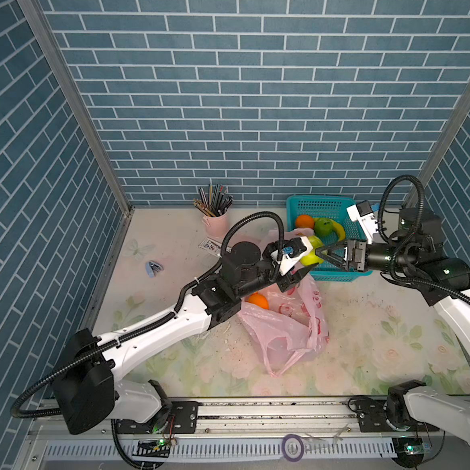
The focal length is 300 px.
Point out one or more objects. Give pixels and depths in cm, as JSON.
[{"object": "small blue clip", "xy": [152, 267], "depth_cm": 102.2}]
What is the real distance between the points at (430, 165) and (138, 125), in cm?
104.4
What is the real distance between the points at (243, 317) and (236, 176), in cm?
58.8
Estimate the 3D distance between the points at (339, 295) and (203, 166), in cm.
67.3
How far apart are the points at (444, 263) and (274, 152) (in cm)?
70.5
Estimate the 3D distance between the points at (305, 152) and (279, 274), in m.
0.598
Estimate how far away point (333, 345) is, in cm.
87.5
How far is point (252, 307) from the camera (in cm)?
79.0
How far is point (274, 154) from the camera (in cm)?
107.1
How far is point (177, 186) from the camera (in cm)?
119.0
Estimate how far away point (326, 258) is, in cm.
61.1
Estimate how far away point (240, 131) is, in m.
1.006
